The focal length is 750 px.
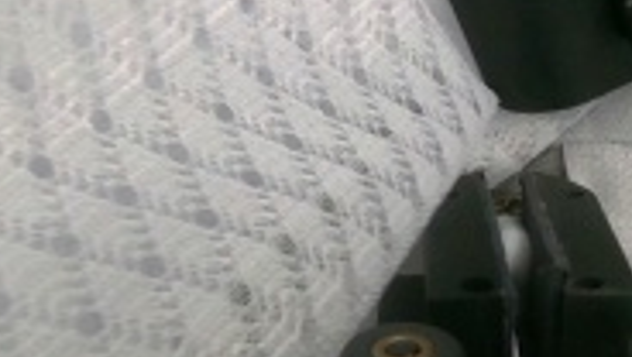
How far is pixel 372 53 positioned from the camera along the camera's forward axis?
12.7 cm

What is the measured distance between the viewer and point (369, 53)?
0.13m

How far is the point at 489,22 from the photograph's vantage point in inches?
4.84

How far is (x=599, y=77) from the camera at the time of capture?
0.380 ft

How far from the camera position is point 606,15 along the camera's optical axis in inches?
4.42

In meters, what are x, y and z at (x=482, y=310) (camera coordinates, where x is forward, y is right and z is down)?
(0.081, 0.019, 0.015)

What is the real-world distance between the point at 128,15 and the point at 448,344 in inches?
2.89

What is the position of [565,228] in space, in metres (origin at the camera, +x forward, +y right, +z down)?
(0.092, 0.032, 0.006)

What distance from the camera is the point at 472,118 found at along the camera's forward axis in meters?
0.13

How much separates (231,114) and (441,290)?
50 millimetres

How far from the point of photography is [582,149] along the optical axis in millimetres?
138

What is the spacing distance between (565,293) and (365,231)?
47 mm

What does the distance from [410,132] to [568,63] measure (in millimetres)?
28

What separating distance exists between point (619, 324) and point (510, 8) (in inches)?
2.37

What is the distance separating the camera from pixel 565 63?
0.12m

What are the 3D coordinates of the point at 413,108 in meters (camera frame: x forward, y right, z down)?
(0.127, 0.017, -0.012)

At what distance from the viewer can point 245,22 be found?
0.12 metres
